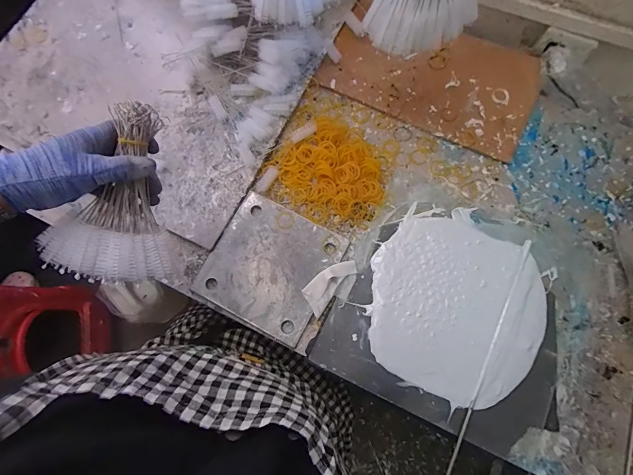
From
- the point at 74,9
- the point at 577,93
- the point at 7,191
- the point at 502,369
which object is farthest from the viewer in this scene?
the point at 74,9

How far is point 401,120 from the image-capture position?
0.619 meters

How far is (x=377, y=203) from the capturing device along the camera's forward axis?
0.573 meters

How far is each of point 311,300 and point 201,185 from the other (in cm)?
27.2

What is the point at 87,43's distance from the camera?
26.69 inches

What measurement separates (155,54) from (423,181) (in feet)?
1.849

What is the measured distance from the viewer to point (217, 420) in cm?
25.9

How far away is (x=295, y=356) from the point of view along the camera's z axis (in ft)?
1.953

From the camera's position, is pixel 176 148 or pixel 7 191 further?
pixel 176 148

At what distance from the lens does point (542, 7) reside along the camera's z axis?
1.889 feet

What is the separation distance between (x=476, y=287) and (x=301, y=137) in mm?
382

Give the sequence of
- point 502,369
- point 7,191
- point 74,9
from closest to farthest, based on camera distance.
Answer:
point 7,191, point 502,369, point 74,9

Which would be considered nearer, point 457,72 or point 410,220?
point 410,220

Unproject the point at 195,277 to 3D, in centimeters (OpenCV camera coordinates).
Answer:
(-19.7, 6.5, 55.5)

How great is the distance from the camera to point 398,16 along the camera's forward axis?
1.376ft

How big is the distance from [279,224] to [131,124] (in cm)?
26.6

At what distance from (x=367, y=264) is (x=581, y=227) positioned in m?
0.363

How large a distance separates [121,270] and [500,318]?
516 millimetres

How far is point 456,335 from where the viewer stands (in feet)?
1.694

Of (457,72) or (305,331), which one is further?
(457,72)

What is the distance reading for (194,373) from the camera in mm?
302

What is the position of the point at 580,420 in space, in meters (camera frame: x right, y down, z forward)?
(0.382, 0.265, 0.493)

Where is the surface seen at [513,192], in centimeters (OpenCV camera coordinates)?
(33.6, -7.7, 58.2)
